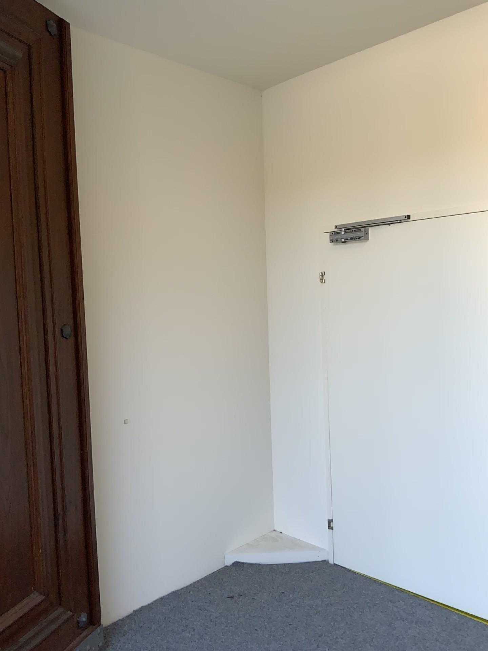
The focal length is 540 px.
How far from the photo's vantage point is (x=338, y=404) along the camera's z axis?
3203mm

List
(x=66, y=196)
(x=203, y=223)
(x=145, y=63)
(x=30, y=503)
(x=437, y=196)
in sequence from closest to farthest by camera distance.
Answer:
(x=30, y=503) < (x=66, y=196) < (x=437, y=196) < (x=145, y=63) < (x=203, y=223)

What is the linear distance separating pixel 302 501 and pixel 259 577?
0.54 meters

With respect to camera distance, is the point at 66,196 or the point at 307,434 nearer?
the point at 66,196

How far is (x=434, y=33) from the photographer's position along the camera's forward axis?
269cm

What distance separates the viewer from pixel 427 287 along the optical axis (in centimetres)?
278

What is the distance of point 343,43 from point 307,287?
1348mm

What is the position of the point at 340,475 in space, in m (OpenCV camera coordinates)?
(0.58, 0.93, 3.22)

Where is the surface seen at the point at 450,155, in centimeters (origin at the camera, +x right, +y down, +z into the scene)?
(101, -80, 266)

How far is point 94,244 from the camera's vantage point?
2699 millimetres

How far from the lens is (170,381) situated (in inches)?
120

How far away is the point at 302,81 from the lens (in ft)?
10.6

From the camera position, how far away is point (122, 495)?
285cm

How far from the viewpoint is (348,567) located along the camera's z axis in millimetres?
3205

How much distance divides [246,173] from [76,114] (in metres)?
1.22

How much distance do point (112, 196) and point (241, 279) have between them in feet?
3.40

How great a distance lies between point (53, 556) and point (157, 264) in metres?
1.51

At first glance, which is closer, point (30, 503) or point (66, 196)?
point (30, 503)

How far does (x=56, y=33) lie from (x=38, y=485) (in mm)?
1891

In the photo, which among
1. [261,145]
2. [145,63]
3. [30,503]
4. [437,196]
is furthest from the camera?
[261,145]

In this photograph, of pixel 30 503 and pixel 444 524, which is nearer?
pixel 30 503

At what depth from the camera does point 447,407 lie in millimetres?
2732

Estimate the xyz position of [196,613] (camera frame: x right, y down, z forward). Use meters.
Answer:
(-0.25, 1.53, 2.82)
